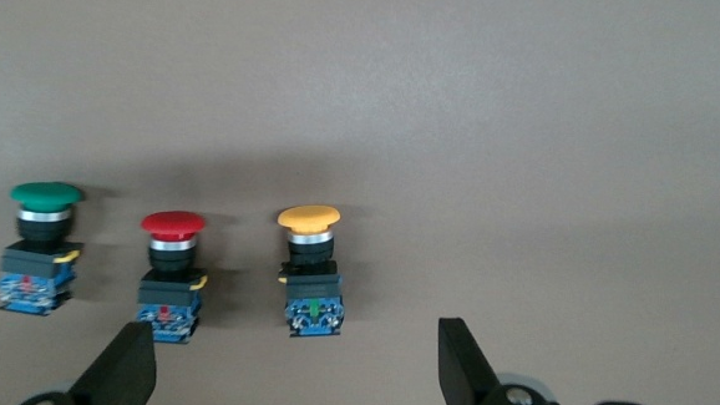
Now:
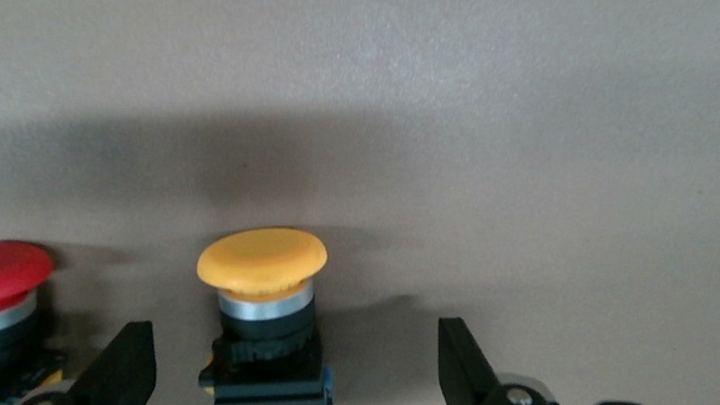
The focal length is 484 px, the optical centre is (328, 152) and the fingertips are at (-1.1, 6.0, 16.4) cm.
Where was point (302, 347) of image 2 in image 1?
[328, 258]
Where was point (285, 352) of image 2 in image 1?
[320, 260]
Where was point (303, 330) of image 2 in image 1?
[328, 250]
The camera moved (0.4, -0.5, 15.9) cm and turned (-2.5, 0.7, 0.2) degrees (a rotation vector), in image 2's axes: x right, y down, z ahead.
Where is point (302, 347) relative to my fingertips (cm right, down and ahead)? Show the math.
Match in image 1: (328, 258)
Lens distortion: small
With the camera's turn undone = (328, 258) rotated by (2.5, -0.7, -0.2) degrees = (322, 236)
Disparity in y = 236 − 347 = -111 px
Pixels from centre = 236 − 152 = 84 px
Depth = (focal length × move down − pixels from centre × move ahead) ÷ disparity = (484 × (-0.5) − 84 × 15.9) ÷ (-111) = (-242 − 1335.6) ÷ (-111) = -1577.6 ÷ (-111) = 14.2 cm
Right of the camera = (x − centre x) × depth ÷ focal length = (302 − 328) × 14.2 ÷ 484 = -0.8 cm
Down from the camera = (y − centre y) × depth ÷ focal length = (347 − 152) × 14.2 ÷ 484 = 5.7 cm
From the fingertips = (right, down, depth) − fingertips = (-0.8, 5.7, 14.2) − (-1.1, 6.0, 16.4) = (0.3, -0.3, -2.2) cm
Between the fingers? yes
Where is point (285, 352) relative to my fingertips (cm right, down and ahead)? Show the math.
Match in image 1: (320, 260)
Lens distortion: small
With the camera's turn undone = (320, 260) rotated by (2.5, -0.7, -0.2) degrees = (315, 238)
Disparity in y = 238 − 352 = -114 px
Pixels from centre = 238 − 152 = 86 px
Depth = (focal length × move down − pixels from centre × move ahead) ÷ disparity = (484 × (-0.5) − 86 × 15.9) ÷ (-114) = (-242 − 1367.4) ÷ (-114) = -1609.4 ÷ (-114) = 14.1 cm
Right of the camera = (x − centre x) × depth ÷ focal length = (285 − 328) × 14.1 ÷ 484 = -1.3 cm
Down from the camera = (y − centre y) × depth ÷ focal length = (352 − 152) × 14.1 ÷ 484 = 5.8 cm
From the fingertips = (right, down, depth) − fingertips = (-1.3, 5.8, 14.1) − (-1.1, 6.0, 16.4) = (-0.2, -0.2, -2.3) cm
Between the fingers? yes
